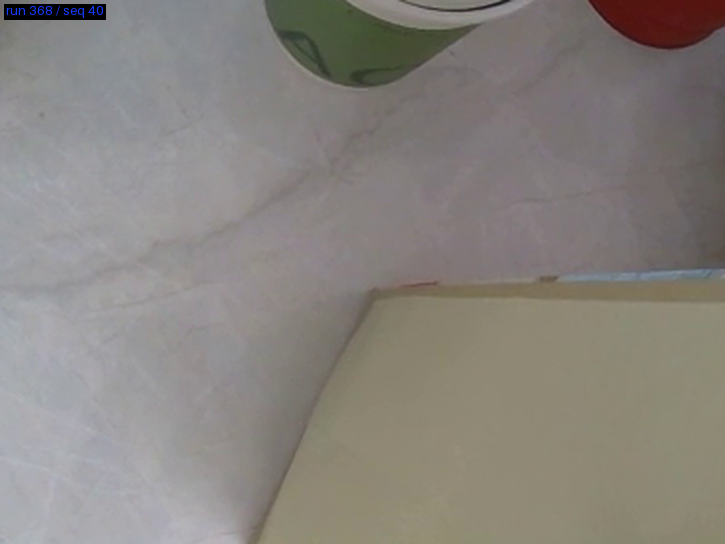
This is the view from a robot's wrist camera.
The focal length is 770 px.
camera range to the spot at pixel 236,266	29.0 centimetres
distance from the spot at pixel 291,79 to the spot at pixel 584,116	12.4 centimetres
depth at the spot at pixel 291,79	30.1 centimetres
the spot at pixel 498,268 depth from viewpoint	31.5 centimetres
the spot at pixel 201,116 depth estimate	29.2 centimetres
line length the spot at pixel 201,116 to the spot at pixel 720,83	23.1 centimetres
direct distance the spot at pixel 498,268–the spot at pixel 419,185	4.6 centimetres
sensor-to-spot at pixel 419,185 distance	30.9 centimetres
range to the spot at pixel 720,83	34.8 centimetres
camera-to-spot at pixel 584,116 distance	33.0 centimetres
